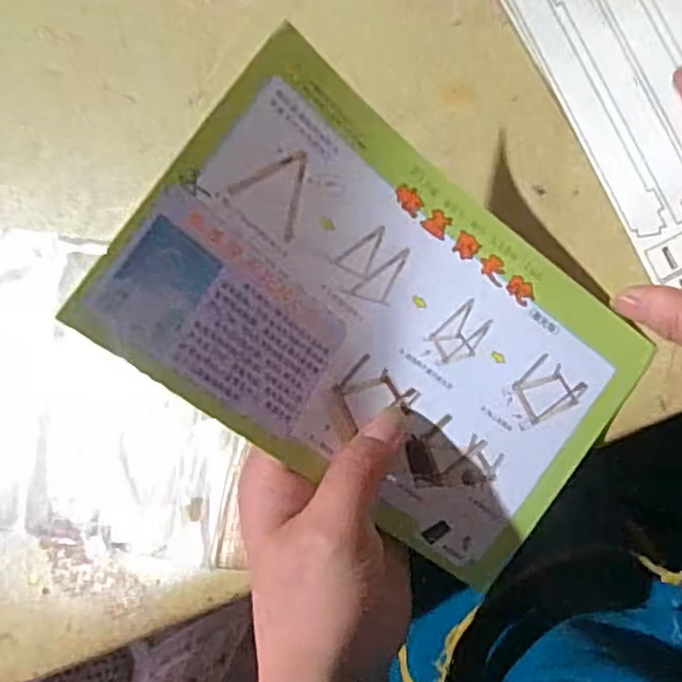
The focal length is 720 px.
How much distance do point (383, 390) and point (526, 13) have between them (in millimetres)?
190

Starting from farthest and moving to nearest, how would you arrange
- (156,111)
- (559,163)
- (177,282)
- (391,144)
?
(156,111), (559,163), (391,144), (177,282)

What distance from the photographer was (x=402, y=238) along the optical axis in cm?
31.3

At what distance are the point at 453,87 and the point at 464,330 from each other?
0.128m

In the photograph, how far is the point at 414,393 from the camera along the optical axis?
1.034 ft

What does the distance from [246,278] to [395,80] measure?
14.7cm

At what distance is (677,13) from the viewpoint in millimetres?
323

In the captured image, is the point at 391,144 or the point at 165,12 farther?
the point at 165,12

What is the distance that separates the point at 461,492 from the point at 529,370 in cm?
6.4

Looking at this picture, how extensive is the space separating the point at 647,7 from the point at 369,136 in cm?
14.8

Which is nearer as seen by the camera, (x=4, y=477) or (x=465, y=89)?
(x=465, y=89)

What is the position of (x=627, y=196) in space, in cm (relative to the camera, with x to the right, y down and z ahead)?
(13.4, -6.6, 32.1)

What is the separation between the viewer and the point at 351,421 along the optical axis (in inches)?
12.00

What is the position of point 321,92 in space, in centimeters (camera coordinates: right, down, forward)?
(-0.4, -9.6, 29.9)

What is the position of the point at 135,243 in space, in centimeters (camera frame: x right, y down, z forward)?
(-6.6, -3.1, 26.4)

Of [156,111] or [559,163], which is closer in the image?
[559,163]

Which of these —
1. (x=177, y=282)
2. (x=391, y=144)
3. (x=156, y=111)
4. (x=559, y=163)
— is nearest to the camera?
(x=177, y=282)

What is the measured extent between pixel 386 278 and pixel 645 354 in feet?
0.411

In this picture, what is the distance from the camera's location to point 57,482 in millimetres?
404

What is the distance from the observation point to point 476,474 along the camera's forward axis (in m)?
0.315

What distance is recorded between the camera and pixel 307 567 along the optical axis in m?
0.268

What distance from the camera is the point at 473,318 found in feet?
1.037

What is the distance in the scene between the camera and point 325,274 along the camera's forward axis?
301 millimetres
